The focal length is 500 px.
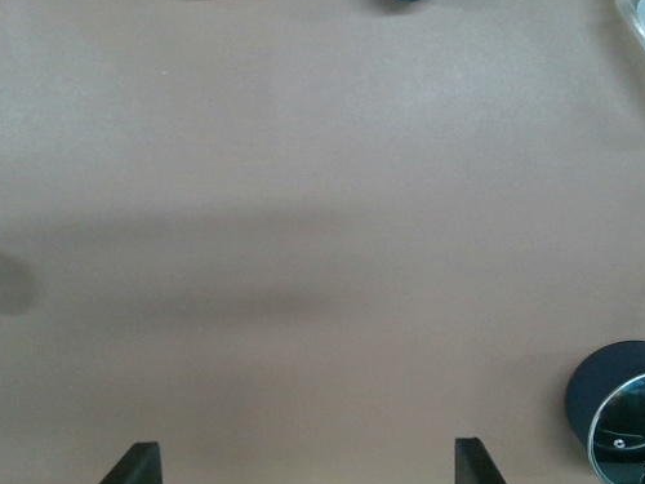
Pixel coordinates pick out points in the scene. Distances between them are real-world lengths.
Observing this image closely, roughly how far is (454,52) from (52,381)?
0.653 m

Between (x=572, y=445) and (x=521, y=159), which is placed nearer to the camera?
(x=521, y=159)

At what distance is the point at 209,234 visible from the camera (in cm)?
60.9

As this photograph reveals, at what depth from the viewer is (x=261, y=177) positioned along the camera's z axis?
59.0 cm

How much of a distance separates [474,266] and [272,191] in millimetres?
255

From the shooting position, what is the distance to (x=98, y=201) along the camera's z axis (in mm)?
612

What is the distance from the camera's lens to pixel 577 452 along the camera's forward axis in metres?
0.632

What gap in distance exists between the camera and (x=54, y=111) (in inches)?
23.37

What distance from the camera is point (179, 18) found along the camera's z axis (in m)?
0.560

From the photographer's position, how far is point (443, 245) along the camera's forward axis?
588mm

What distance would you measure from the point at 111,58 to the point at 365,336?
1.433 feet

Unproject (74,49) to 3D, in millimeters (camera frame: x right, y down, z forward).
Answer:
(-278, -215, 577)

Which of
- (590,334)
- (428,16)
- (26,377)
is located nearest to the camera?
(428,16)

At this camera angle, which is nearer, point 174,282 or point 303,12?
point 303,12

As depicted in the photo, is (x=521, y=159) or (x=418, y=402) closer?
(x=521, y=159)

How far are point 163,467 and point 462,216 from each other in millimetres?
527

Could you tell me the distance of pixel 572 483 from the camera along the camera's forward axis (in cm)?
64.2

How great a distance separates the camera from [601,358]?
1.921 ft

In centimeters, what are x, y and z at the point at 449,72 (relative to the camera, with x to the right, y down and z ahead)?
(13.9, -18.5, 54.8)

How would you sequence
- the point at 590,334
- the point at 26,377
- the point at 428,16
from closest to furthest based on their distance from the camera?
1. the point at 428,16
2. the point at 590,334
3. the point at 26,377

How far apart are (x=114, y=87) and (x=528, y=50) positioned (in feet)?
1.514

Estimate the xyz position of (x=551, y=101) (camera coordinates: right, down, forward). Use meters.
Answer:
(0.252, -0.155, 0.544)

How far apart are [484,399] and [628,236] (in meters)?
0.264
